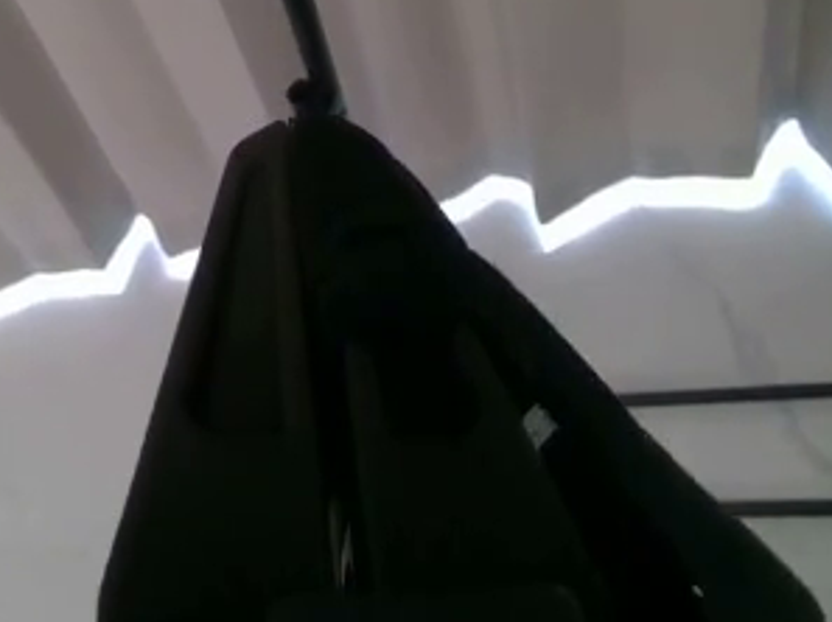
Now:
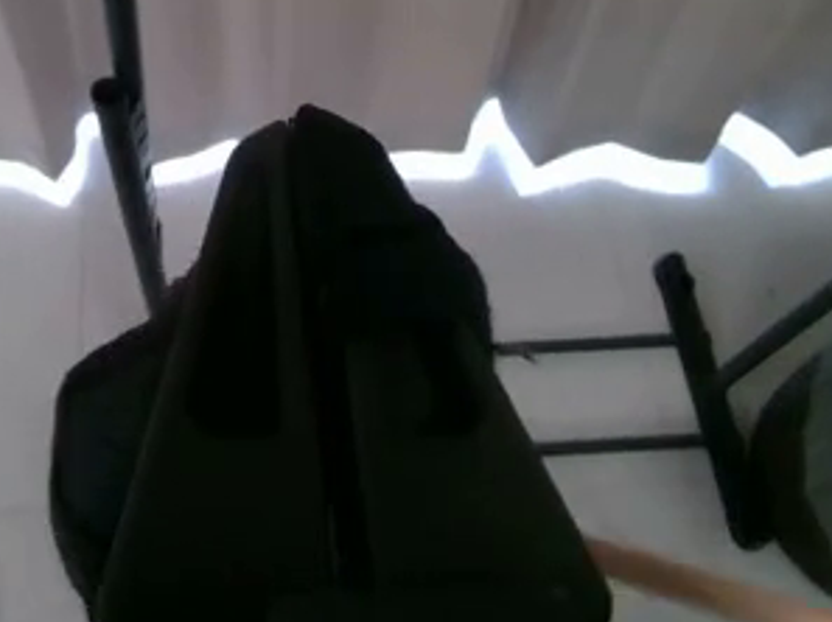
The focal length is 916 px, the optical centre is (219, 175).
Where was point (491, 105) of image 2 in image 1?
[788, 122]
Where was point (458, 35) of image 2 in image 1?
[722, 46]
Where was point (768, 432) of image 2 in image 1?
out of view
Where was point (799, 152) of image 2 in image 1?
out of view
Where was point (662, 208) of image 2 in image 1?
out of view
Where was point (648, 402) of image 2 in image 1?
out of view
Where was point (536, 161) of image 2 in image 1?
out of view
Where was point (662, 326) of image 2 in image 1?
out of view
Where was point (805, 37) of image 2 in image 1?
out of view
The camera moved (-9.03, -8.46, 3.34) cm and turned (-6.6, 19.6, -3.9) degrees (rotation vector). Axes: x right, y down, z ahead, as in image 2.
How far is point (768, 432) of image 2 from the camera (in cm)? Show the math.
Match in image 1: out of view, so can't triangulate
Depth by eye: about 114.7 cm
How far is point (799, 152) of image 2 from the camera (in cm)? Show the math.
Match in image 1: out of view, so can't triangulate
Depth by eye: about 143.9 cm
